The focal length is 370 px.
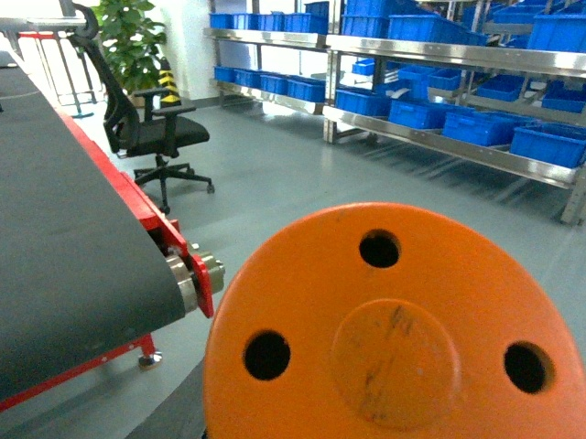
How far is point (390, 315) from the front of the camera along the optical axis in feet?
0.23

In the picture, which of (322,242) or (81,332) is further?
(81,332)

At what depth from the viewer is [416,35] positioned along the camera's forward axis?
236.0 centimetres

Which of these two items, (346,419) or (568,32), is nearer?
(346,419)

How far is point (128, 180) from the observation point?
726 mm

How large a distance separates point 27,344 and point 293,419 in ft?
1.46

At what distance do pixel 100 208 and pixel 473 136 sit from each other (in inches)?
91.87

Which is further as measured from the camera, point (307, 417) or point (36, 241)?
point (36, 241)

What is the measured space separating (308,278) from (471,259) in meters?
0.03

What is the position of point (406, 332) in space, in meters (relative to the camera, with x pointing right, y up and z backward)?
(0.020, -0.020, -0.069)

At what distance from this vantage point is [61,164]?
784 mm

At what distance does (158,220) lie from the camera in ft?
1.93

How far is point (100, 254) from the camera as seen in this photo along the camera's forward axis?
502 millimetres

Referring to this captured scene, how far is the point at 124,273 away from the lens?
0.47 meters

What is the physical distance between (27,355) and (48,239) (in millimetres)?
197

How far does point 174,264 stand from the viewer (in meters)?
0.50

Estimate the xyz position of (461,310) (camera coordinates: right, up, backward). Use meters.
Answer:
(0.031, -0.016, -0.070)
